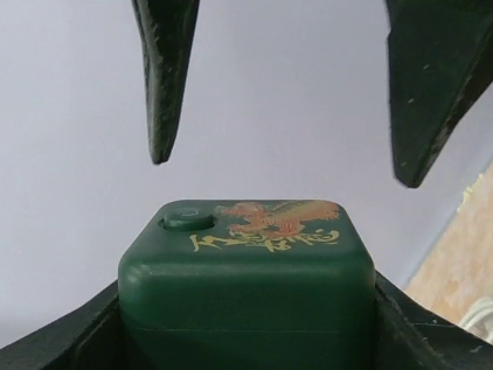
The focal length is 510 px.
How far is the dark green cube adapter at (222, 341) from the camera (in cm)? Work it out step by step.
True size ≈ 5.1 cm
Edges: (127, 341), (370, 341)
Size in pixels = 370 − 127 = 243 px
Depth = focal length × true size / size in pixels = 510 × 5.1 / 243 = 10.7 cm
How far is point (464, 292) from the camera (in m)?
0.625
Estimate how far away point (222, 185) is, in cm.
69.7
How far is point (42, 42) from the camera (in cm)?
60.5
